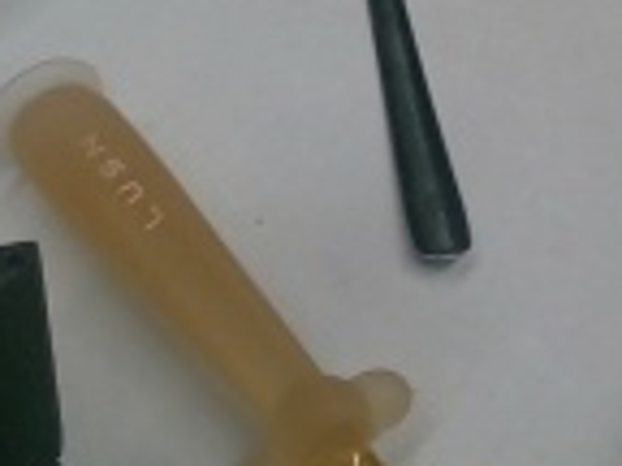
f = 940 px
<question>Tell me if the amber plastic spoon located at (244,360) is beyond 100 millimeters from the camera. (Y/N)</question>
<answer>Y</answer>
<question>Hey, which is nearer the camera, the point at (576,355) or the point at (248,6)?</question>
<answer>The point at (576,355).</answer>
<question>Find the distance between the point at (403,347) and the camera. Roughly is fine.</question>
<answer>149 millimeters.</answer>
